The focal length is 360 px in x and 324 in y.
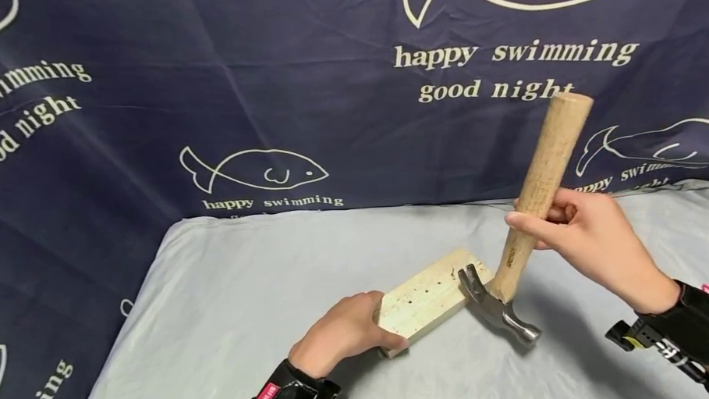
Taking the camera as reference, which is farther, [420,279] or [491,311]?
[420,279]

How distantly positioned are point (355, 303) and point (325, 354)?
0.081 metres

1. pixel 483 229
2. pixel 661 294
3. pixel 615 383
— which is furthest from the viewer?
pixel 483 229

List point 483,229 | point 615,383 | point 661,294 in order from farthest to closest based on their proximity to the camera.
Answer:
1. point 483,229
2. point 615,383
3. point 661,294

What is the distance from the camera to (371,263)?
62.1 cm

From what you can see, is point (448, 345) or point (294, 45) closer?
point (294, 45)

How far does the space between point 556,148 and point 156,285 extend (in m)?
0.646

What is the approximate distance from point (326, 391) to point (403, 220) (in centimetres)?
37.6

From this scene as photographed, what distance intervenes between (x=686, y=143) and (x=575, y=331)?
354 millimetres

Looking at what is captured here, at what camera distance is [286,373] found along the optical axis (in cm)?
35.0

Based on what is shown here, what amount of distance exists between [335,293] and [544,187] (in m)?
0.379

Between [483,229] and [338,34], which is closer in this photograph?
[338,34]

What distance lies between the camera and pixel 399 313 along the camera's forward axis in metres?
0.495

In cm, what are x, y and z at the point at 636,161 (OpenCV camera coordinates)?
(47.3, -7.3, 56.5)

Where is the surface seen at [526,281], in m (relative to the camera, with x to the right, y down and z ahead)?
(0.276, 0.146, 0.546)

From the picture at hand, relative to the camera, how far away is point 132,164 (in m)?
0.630

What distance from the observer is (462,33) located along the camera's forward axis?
1.313 feet

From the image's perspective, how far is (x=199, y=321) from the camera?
584 mm

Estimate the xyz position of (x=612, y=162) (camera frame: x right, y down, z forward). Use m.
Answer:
(0.430, -0.070, 0.565)

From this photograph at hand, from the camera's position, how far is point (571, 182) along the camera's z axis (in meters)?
0.571

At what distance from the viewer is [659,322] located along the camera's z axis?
0.875ft

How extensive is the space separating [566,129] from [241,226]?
0.584 metres

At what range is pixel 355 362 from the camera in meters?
0.501
